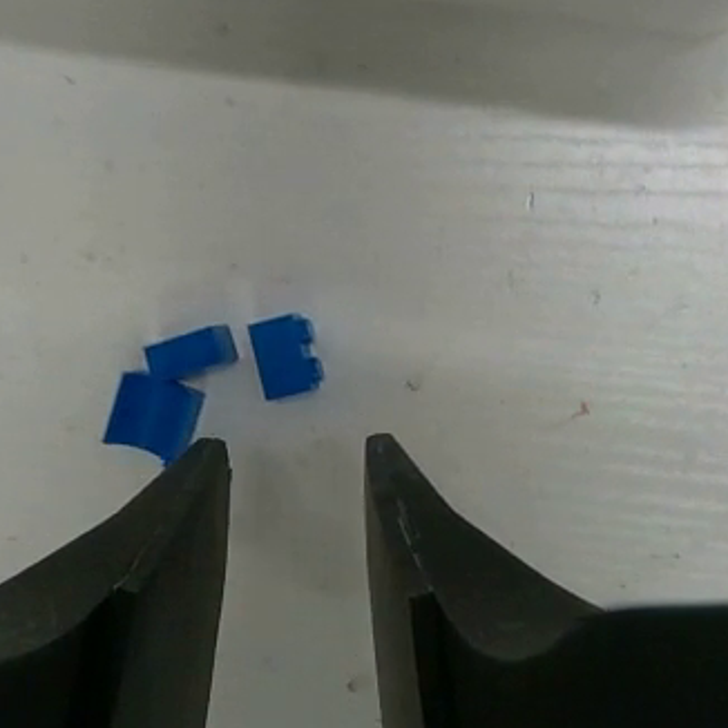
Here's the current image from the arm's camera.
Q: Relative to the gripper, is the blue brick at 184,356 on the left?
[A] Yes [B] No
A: [A] Yes
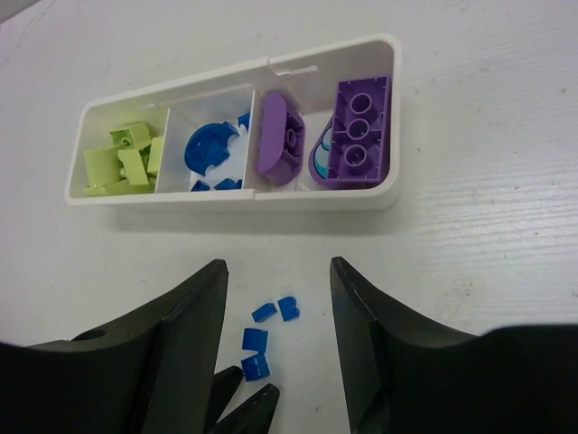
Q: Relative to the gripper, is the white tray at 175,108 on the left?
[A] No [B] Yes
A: [B] Yes
